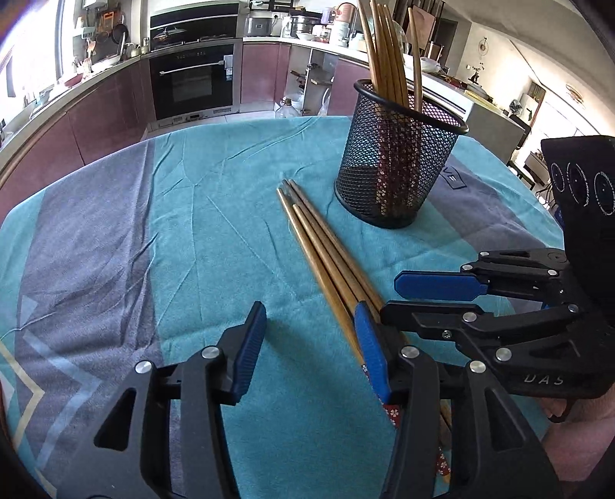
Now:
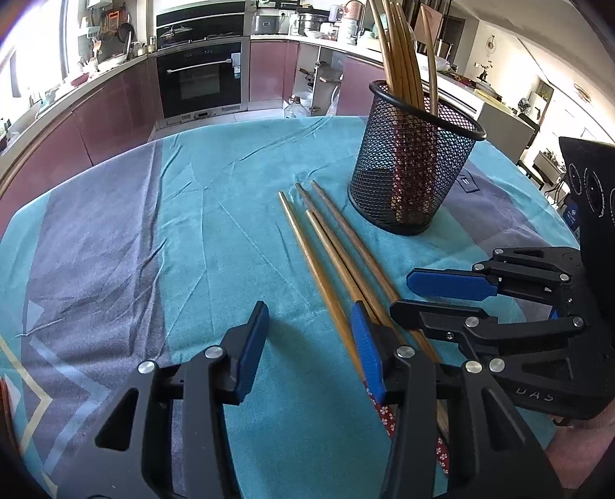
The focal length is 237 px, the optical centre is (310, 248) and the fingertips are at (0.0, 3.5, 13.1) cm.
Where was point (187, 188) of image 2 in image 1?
[178, 185]
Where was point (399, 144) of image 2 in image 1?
[383, 139]
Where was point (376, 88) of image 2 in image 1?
[360, 86]
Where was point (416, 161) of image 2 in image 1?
[400, 156]
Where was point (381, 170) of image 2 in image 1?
[365, 165]
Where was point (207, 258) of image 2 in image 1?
[196, 251]
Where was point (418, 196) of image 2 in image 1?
[402, 190]
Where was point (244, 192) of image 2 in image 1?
[233, 189]
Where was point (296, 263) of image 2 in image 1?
[283, 255]
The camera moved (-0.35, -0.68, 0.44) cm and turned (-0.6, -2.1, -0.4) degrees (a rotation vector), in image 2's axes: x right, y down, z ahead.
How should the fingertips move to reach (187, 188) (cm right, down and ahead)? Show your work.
Match in image 1: (178, 185)
Lens distortion: too large to triangulate
Depth by eye ~ 18.5 cm
Right of the camera ~ -10.9 cm
Down from the camera ~ -5.3 cm
Offset = (right, down, depth) - fingertips = (-10.9, -5.3, 18.5) - (0.0, 3.5, 13.1) = (-10.9, -8.8, 5.4) cm
Between the fingers? no
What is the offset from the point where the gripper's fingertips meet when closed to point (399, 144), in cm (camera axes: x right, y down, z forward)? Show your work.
Match in image 1: (383, 139)
Lens distortion: too large to triangulate
Depth by eye ~ 13.5 cm
Right of the camera ~ 5.8 cm
Down from the camera ~ -6.8 cm
Offset = (right, down, depth) - fingertips = (5.8, -6.8, 13.5) - (0.0, 3.5, 13.1) = (5.8, -10.3, 0.4) cm
Between the fingers? no
